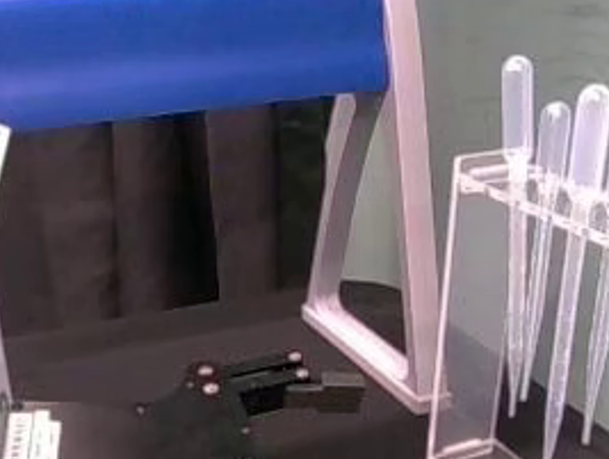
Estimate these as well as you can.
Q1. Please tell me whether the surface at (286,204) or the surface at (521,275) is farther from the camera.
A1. The surface at (286,204), by depth.

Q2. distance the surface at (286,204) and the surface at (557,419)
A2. About 18.1 inches apart.

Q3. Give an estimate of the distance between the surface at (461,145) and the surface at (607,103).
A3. Best guess: 29.5 inches.

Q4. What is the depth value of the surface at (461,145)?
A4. Depth: 45.5 inches.

